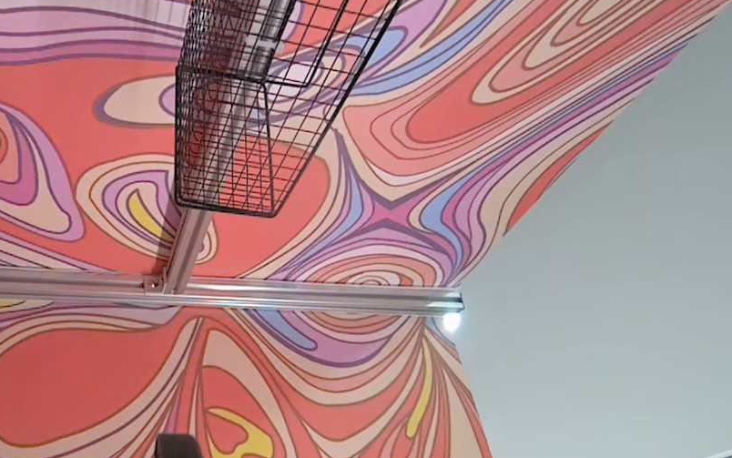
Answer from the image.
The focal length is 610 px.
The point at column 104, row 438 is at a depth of 0.737 meters.
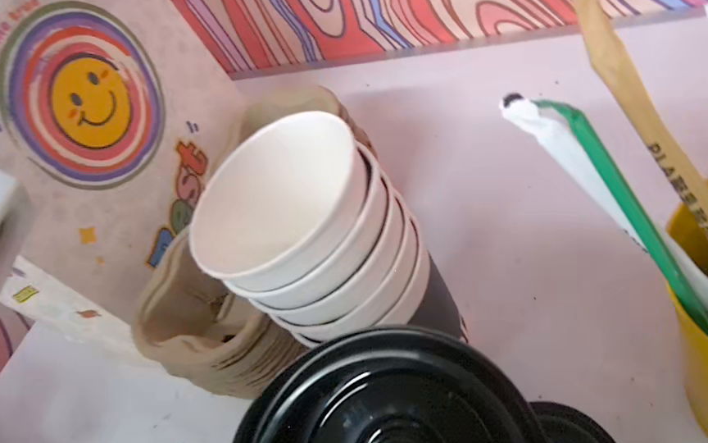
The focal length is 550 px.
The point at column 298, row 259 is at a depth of 0.241 meters.
